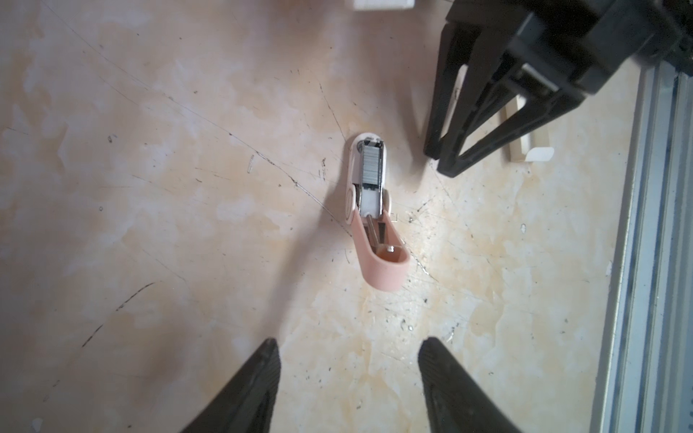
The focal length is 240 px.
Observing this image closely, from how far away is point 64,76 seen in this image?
0.153 metres

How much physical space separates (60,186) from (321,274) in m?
0.167

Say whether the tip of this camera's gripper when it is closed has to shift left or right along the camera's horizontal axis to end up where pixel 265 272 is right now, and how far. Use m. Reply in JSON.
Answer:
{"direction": "left", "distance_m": 0.058}

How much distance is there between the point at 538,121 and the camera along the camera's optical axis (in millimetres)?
144

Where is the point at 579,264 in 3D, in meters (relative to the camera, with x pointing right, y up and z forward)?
(0.211, -0.044, 0.227)

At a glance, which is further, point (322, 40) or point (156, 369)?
point (322, 40)

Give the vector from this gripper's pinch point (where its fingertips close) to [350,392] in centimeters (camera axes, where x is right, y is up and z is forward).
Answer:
(0.0, -6.7, 7.8)

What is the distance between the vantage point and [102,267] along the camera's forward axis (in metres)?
0.148

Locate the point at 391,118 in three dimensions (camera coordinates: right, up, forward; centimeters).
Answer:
(3.3, 7.2, 19.9)

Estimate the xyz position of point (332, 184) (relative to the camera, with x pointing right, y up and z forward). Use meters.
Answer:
(-0.014, 0.020, 0.183)

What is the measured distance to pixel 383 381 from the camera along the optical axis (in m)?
0.178

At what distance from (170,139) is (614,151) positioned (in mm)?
399

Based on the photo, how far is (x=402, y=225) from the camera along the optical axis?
7.58 inches

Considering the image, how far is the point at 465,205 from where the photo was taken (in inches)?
8.12

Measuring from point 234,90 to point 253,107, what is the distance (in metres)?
0.017

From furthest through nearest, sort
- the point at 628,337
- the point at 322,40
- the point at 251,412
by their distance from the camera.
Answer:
1. the point at 628,337
2. the point at 322,40
3. the point at 251,412

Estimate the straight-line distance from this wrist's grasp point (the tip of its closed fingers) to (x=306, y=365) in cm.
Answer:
9.2

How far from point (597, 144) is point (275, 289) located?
32.9cm

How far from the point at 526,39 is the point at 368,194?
0.361 ft

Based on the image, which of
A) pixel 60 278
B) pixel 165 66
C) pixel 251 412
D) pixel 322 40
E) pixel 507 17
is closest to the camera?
pixel 251 412

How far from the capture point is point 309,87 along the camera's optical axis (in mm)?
186

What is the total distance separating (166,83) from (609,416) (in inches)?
17.22

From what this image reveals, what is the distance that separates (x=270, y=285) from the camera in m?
0.168

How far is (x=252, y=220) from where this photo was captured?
0.169m

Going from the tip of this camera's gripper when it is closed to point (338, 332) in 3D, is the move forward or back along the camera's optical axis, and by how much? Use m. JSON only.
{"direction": "forward", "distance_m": 0.080}

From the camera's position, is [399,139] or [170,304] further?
[399,139]

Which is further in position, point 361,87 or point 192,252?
point 361,87
